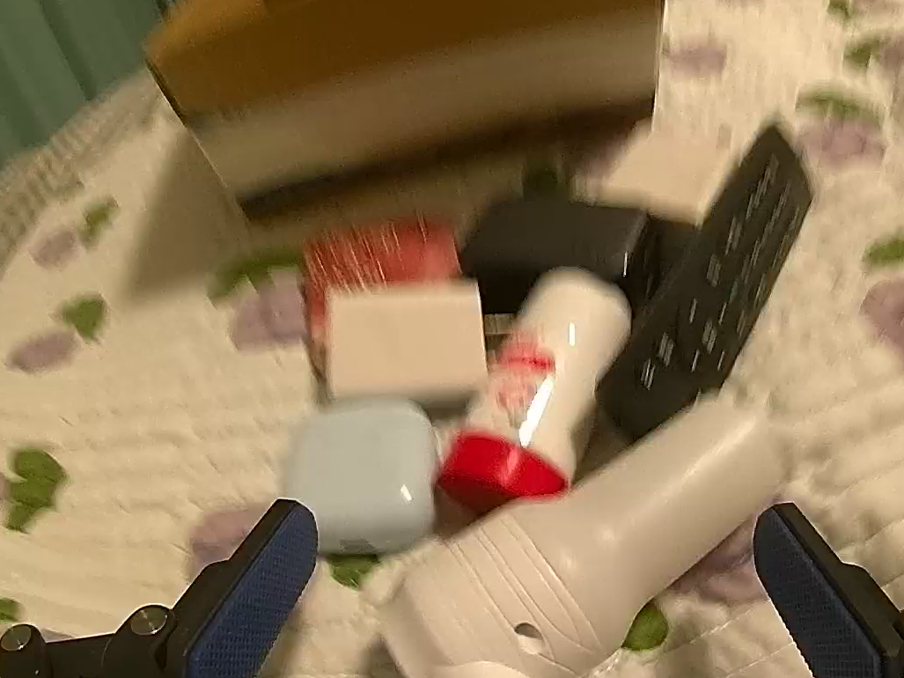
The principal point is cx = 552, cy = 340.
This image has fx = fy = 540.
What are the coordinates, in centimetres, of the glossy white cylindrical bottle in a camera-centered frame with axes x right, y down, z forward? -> (0.4, 0.4, 15.5)
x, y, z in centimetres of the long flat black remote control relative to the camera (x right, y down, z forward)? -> (5.8, -2.3, 16.1)
